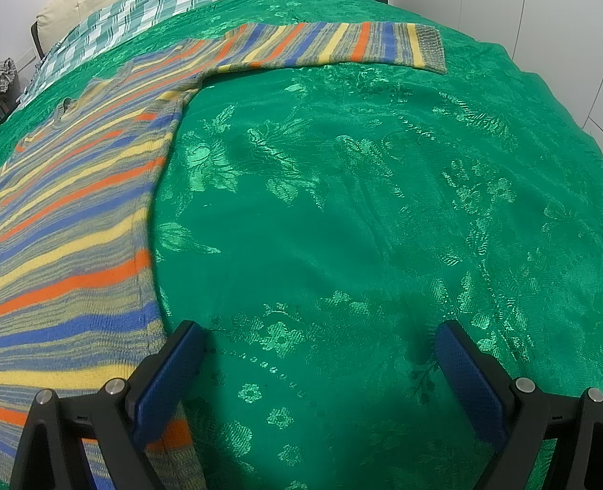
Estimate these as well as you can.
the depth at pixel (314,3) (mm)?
Looks like 377 millimeters.
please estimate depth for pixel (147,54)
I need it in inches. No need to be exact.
Maybe 13 inches.
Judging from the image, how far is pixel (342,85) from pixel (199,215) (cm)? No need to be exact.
Just about 14 centimeters.
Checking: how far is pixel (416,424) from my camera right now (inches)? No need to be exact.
Estimated at 3 inches.
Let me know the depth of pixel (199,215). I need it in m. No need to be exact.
Roughly 0.14 meters from the viewpoint.
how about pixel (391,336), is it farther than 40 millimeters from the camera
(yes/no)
yes
